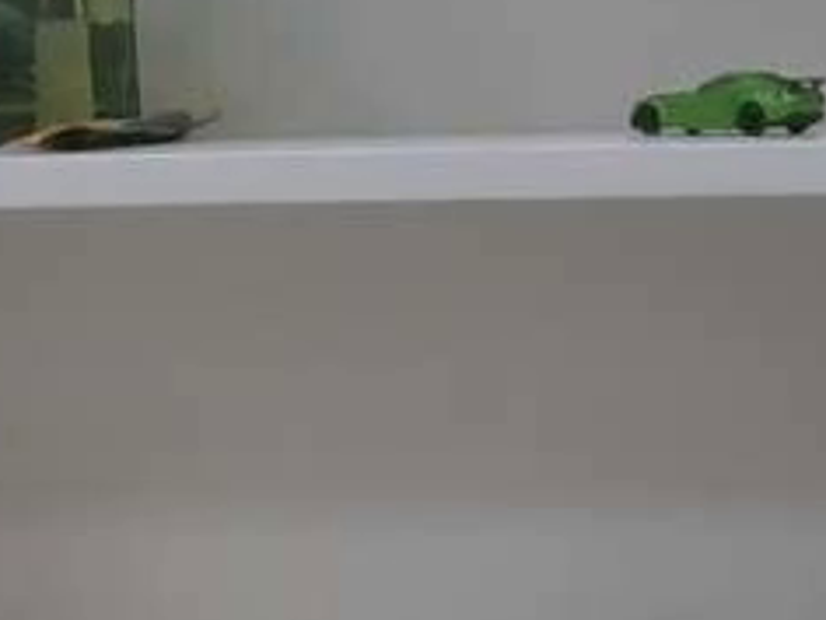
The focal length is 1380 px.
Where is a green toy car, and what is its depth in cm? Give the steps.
Position in the image: (747, 103)
Opposite edges: (635, 106), (824, 106)
Span in pixels = 824 - 635 = 189 px
True span: about 7.8 cm
Distance from the camera = focal length * true span / span in pixels = 1380 * 7.8 / 189 = 57.0 cm
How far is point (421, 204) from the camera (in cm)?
71.8
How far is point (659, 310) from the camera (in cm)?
72.2
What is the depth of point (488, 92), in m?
0.704
